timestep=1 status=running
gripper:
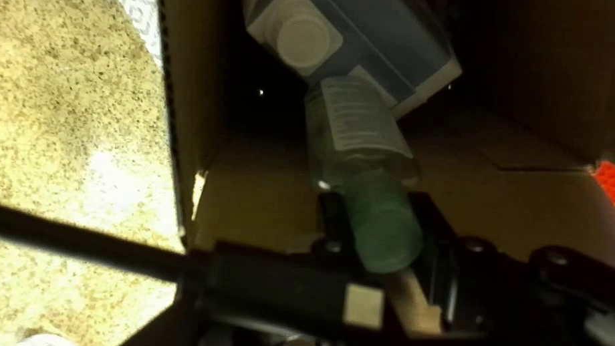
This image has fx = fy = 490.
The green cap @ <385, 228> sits 0.146 m from the camera.
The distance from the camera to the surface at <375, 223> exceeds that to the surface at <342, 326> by 0.054 m.
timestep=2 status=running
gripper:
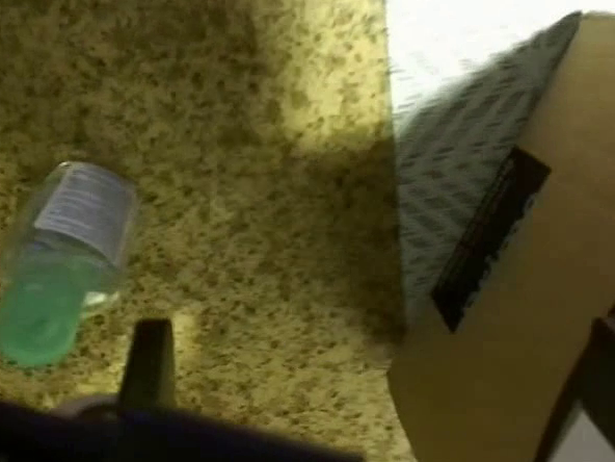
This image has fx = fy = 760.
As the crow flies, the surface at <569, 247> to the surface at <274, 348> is 0.139 m.
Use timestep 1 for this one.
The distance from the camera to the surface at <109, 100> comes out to 0.458 m.
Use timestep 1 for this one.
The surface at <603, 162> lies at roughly 0.204 m from the camera.
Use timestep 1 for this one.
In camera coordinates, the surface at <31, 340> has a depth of 0.540 m.
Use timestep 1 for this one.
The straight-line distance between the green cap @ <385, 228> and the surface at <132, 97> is 0.373 m.
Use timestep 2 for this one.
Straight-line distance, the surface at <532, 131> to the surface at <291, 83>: 0.094 m.
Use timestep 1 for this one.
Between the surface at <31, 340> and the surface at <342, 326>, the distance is 0.573 m.
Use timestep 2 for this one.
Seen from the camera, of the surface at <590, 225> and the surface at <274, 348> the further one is the surface at <274, 348>.
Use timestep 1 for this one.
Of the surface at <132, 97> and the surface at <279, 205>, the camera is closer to the surface at <279, 205>.
